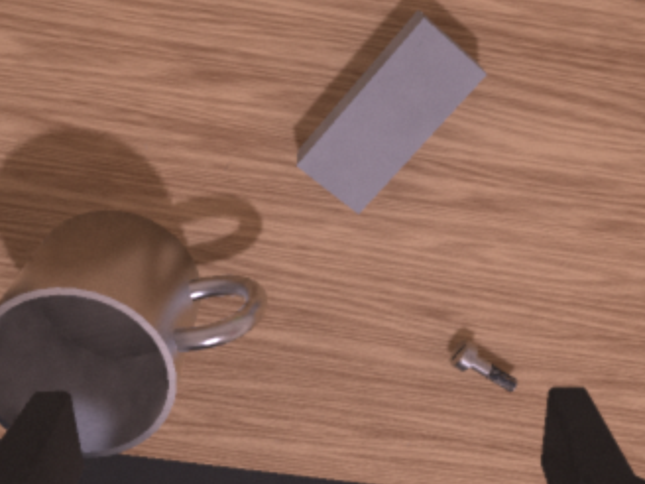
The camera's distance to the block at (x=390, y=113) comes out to 0.34 m.
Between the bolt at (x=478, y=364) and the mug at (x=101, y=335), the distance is 0.19 m.
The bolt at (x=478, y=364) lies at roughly 0.41 m from the camera.
